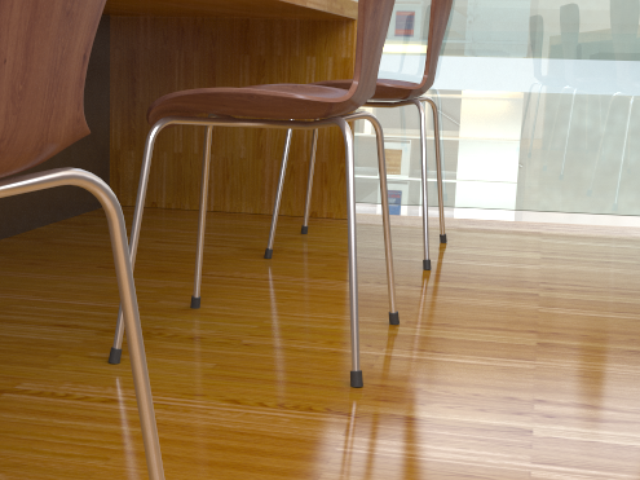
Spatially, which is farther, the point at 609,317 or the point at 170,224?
the point at 170,224

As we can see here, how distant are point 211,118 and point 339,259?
94 cm

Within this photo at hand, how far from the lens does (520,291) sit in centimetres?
233

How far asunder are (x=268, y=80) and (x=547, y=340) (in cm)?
159

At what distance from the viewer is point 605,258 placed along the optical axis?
2.79 meters

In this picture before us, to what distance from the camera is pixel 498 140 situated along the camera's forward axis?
132 inches

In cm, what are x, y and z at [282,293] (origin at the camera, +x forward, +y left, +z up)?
(223, 7, -10)

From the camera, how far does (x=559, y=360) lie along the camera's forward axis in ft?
5.89

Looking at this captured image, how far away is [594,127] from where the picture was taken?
332 centimetres

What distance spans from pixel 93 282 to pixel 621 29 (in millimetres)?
1765

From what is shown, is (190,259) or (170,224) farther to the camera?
(170,224)

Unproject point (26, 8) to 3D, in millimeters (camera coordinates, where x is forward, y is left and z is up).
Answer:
(645, 166, 131)

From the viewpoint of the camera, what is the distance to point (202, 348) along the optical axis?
177cm

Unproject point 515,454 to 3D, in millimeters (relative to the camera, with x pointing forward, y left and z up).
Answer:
(1345, -228, -251)

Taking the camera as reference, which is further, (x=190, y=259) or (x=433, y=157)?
(x=433, y=157)

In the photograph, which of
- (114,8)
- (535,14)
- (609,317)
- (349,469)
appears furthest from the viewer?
(535,14)

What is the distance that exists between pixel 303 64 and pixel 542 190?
0.78 meters

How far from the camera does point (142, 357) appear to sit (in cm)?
86

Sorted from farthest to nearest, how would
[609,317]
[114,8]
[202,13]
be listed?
1. [202,13]
2. [114,8]
3. [609,317]

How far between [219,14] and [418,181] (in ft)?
2.50

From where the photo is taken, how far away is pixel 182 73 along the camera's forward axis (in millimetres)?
3329

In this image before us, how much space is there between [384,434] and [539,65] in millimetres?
2113

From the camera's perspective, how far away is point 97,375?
1.60 meters
